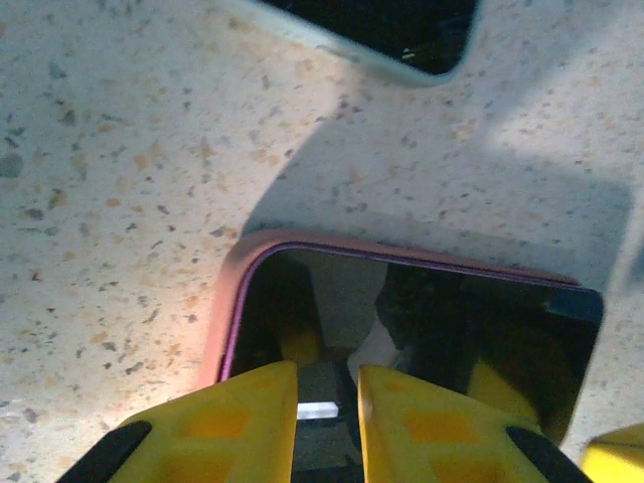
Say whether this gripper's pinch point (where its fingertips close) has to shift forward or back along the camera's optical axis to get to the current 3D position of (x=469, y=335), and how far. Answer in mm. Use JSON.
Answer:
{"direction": "forward", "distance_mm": 32}

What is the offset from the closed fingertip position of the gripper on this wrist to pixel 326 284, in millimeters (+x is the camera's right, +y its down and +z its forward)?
(0, -23, 6)

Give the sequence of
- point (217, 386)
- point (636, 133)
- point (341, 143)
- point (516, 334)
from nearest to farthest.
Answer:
1. point (217, 386)
2. point (341, 143)
3. point (516, 334)
4. point (636, 133)

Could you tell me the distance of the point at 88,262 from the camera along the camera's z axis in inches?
3.33

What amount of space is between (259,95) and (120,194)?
0.039m

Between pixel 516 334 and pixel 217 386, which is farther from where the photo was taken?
pixel 516 334

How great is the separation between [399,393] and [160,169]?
69 mm

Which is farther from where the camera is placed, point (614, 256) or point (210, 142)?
point (614, 256)

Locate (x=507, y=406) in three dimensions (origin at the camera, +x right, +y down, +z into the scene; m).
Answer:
(0.068, 0.060, 0.141)

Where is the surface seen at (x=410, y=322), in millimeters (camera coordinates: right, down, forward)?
(26, 24, 114)

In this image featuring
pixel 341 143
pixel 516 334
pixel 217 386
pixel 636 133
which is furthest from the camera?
pixel 636 133

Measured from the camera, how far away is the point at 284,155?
9.9 cm

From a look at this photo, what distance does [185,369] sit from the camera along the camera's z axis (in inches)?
3.93

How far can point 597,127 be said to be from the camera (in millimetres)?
154

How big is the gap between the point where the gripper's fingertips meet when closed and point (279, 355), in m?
0.014

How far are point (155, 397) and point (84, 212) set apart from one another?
0.049m

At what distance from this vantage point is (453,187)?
0.417 ft

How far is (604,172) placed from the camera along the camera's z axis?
16.3cm

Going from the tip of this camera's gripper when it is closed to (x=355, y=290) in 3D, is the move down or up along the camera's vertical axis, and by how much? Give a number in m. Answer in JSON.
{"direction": "up", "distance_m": 0.021}

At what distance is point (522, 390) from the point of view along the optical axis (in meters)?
0.143

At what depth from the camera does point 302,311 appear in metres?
0.098

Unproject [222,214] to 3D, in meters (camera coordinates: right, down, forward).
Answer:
(-0.024, -0.006, 0.095)

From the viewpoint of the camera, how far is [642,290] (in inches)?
7.91

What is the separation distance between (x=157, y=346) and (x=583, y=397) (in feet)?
0.683

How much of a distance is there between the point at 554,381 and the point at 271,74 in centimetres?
14.8

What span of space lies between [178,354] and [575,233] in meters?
0.159
